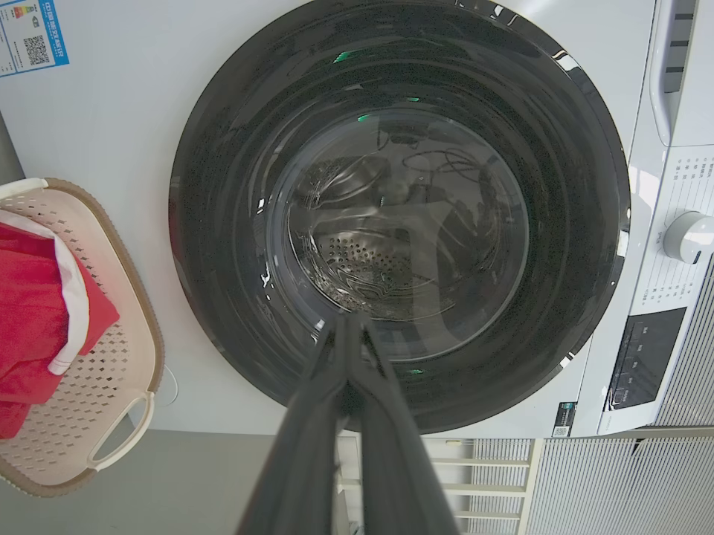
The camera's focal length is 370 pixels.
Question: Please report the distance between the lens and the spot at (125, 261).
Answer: roughly 36.7 cm

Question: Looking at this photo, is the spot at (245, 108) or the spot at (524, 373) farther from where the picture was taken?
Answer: the spot at (524, 373)

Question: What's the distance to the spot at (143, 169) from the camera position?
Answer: roughly 35.5 cm

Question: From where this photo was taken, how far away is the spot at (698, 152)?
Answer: roughly 32.5 cm

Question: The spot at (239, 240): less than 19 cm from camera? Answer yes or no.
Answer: no

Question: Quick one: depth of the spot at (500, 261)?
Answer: roughly 39.5 cm

